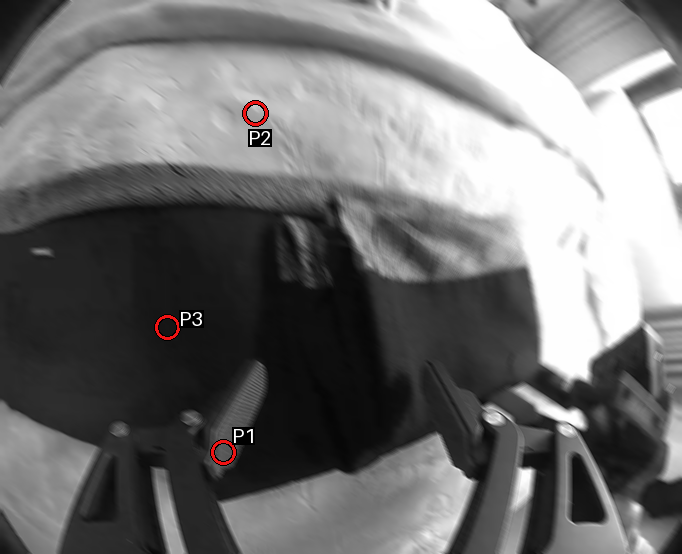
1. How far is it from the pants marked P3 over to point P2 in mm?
My estimate is 175 millimetres.
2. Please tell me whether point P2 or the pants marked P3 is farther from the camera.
Farther: point P2
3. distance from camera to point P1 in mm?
Its depth is about 64 millimetres.
